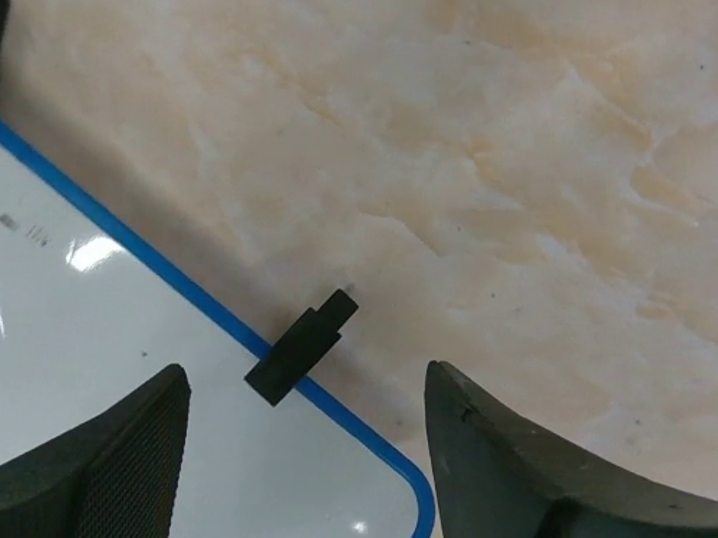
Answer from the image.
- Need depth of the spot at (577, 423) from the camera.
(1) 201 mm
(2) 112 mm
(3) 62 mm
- (1) 201 mm
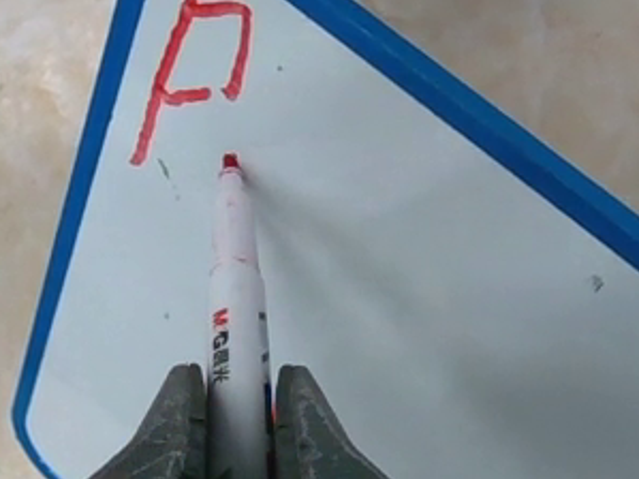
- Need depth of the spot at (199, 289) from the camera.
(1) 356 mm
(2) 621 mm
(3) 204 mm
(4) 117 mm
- (3) 204 mm
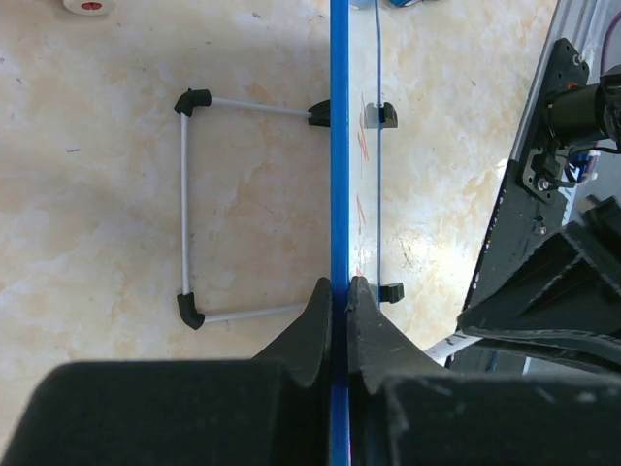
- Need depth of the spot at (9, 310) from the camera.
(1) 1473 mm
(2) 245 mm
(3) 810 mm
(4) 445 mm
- (2) 245 mm
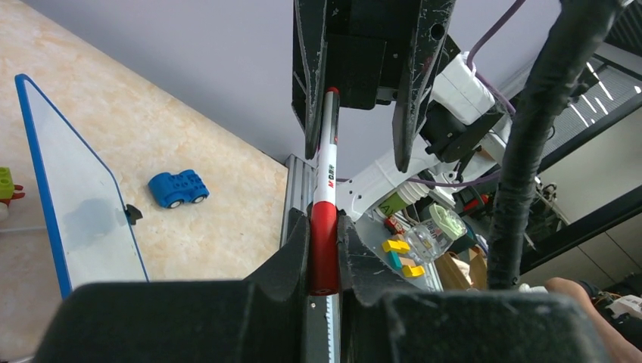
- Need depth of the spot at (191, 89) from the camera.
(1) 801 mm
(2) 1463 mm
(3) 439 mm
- (1) 801 mm
